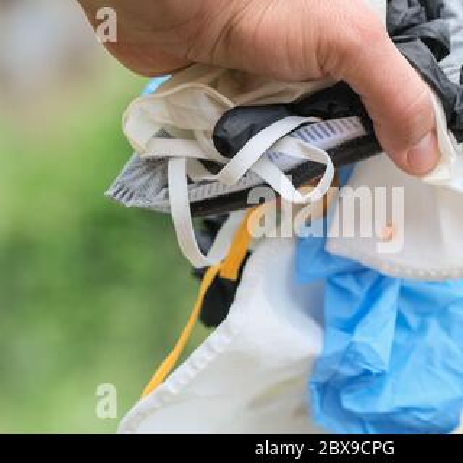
Distance of the white elastic ear loop near (184, 214) from the lens?
[1] 0.45 meters
[2] 0.65 meters
[1]
what is distance of the white face mask near (455, 201) to the camera
[1] 1.03 meters
[2] 0.25 meters
[3] 0.51 meters
[3]
What's the camera's distance to the yellow strap near (204, 287)?
[1] 0.55 meters
[2] 0.97 meters
[1]
Can you estimate how far the grey face mask near (233, 197) is from the white face mask near (455, 201)?
[1] 0.02 meters
[2] 0.01 meters
[3] 0.05 meters
[4] 0.09 meters
[4]
Find the distance between the grey face mask near (233, 197) and the camera.
[1] 0.24 meters
[2] 0.46 meters
[2]
ok so the surface at (426, 317) and the surface at (253, 132), which one is further away from the camera in this shot
[1] the surface at (253, 132)
[2] the surface at (426, 317)
[2]
how far apart the white elastic ear loop near (184, 214) and the surface at (266, 31)
[1] 0.11 meters
[2] 0.19 meters
[3] 0.07 meters
[3]
Estimate depth: the surface at (300, 51).
[1] 0.31 meters
[2] 0.44 meters
[2]
